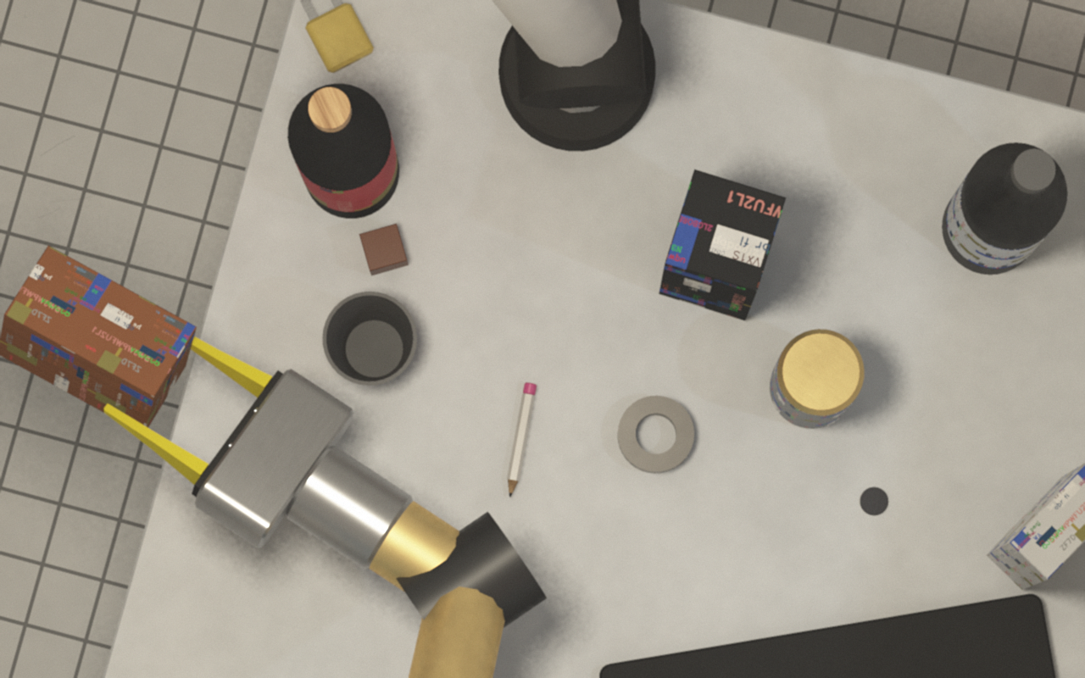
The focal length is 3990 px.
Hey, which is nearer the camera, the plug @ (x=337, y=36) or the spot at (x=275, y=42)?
the plug @ (x=337, y=36)
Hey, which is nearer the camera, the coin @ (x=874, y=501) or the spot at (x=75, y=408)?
the coin @ (x=874, y=501)
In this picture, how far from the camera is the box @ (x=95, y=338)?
2.92 metres
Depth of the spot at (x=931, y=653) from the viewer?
3.10 metres
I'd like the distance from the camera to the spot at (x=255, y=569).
3.12 metres
